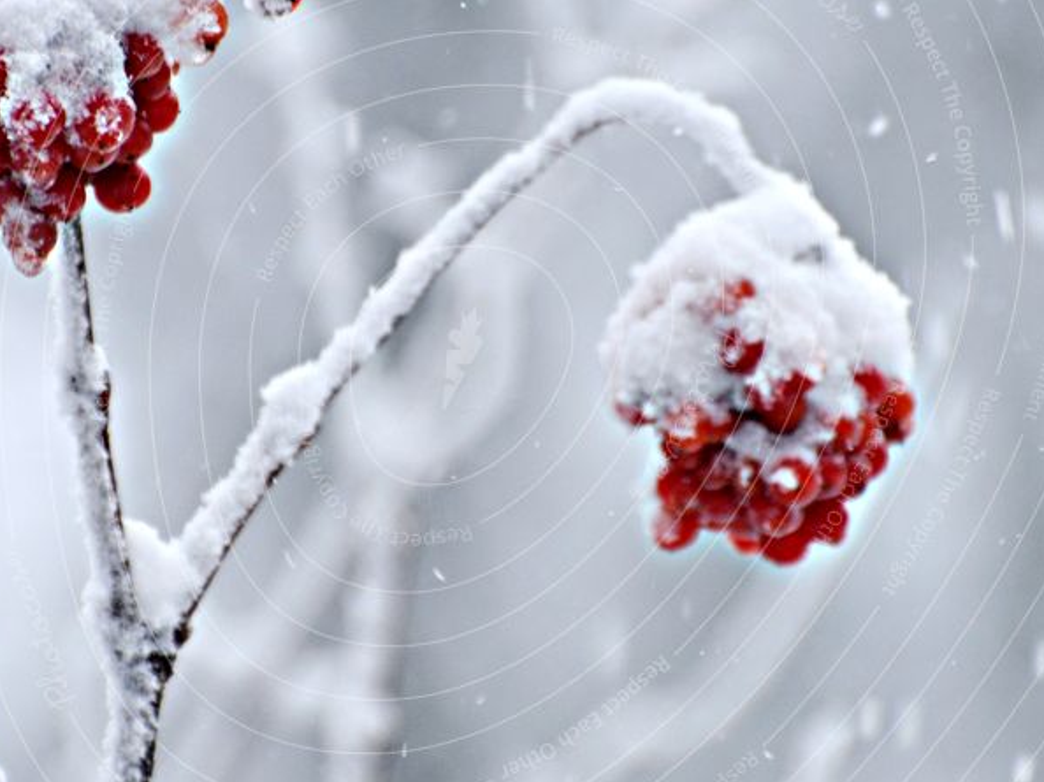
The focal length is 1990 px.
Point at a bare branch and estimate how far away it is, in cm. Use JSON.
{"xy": [408, 290], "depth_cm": 30.4}
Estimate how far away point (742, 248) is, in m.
0.305
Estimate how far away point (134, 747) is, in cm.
30.1
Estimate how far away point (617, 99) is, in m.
0.308
